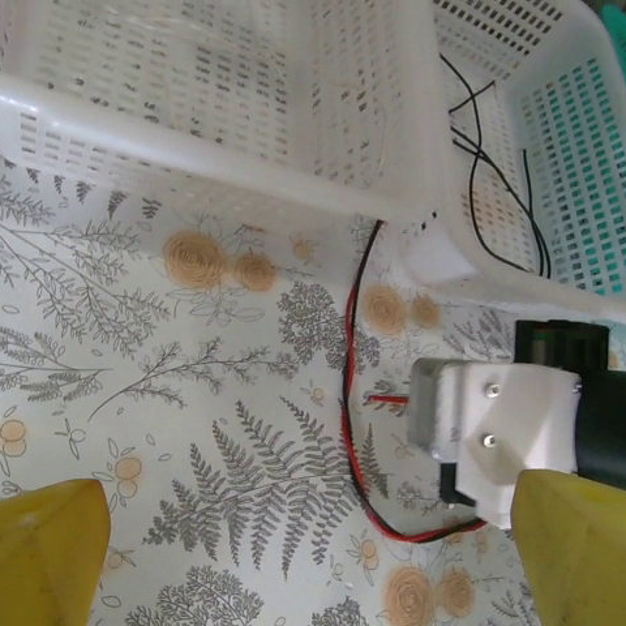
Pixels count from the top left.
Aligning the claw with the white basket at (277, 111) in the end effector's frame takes 2 cm left and 4 cm up.
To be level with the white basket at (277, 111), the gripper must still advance 35 cm.
